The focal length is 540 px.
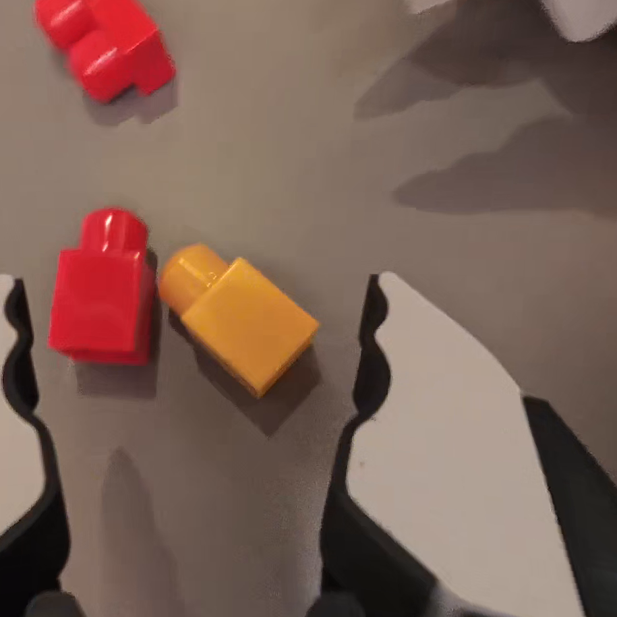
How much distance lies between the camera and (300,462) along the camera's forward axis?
0.21 meters

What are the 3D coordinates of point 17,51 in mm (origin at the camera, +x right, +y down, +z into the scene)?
(-144, -126, 243)

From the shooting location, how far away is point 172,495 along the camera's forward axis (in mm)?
199

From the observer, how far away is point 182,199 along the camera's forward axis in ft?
0.76

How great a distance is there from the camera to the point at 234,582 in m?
0.19

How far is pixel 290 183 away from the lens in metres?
0.24

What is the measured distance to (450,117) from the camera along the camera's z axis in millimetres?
254

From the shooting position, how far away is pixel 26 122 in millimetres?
233

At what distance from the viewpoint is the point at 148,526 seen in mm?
195

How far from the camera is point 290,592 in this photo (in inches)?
7.69
